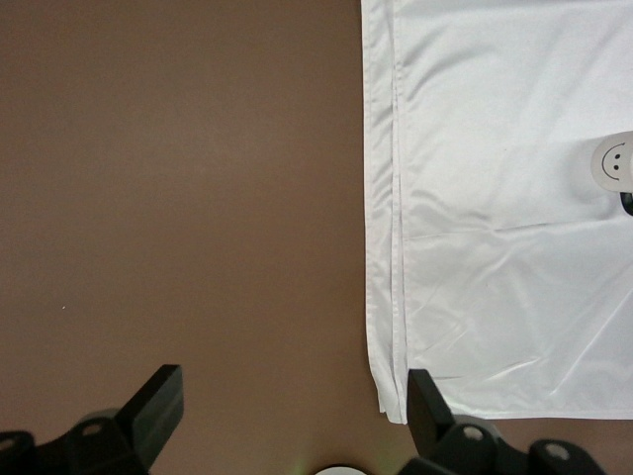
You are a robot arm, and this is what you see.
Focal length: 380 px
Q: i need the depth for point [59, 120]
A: 59.0 cm.
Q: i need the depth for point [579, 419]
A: 65.7 cm.
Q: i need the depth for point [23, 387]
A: 67.7 cm.
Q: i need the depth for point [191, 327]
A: 64.7 cm.
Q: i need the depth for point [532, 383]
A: 64.5 cm.
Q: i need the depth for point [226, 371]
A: 66.0 cm.
